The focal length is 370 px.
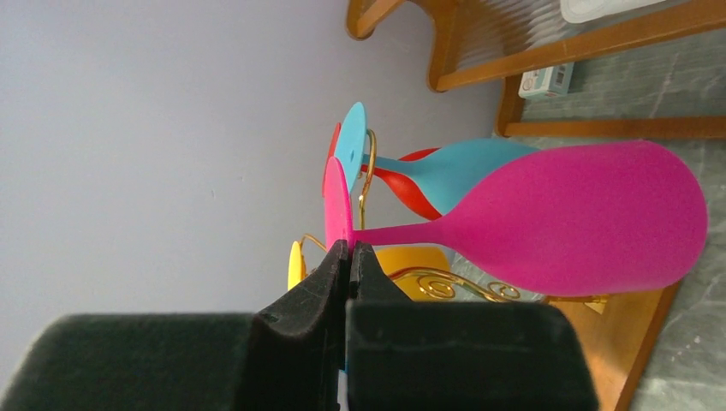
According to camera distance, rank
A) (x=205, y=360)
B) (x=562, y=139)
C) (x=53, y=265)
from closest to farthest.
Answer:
(x=205, y=360) → (x=562, y=139) → (x=53, y=265)

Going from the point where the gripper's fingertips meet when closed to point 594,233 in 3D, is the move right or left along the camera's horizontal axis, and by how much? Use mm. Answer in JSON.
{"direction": "right", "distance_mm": 105}

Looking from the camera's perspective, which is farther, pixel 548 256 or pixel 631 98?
pixel 631 98

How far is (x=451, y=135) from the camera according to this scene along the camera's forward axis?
2.182ft

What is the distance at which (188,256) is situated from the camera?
609 millimetres

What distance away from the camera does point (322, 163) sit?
619mm

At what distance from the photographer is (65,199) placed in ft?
1.767

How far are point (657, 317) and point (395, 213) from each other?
1.348ft

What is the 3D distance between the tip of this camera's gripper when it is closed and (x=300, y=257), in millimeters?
235

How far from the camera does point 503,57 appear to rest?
0.404 m

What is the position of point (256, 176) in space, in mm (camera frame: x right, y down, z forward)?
(-182, -43, 598)

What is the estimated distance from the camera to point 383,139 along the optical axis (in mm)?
634

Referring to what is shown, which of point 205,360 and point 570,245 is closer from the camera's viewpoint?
point 205,360

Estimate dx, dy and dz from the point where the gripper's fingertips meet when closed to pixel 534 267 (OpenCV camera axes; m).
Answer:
(0.081, 0.010, 0.019)

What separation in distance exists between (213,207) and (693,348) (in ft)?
2.028

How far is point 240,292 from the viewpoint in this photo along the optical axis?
650mm

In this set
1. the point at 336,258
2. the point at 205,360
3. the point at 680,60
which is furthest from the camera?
the point at 680,60

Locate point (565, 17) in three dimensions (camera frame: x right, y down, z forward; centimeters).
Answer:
(17.4, -16.5, 32.7)

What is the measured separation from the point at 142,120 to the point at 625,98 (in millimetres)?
636

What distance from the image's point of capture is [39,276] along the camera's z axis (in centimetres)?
56.2

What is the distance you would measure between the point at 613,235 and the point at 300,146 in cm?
50.3

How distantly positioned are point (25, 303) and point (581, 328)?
2.587ft

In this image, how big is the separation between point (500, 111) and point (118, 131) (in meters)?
0.576

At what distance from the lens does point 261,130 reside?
0.579 metres

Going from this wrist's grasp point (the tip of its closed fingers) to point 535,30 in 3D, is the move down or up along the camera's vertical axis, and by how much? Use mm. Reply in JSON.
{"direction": "up", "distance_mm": 193}

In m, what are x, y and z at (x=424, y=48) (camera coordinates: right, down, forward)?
(0.090, -0.255, 0.608)

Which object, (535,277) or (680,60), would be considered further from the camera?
(680,60)
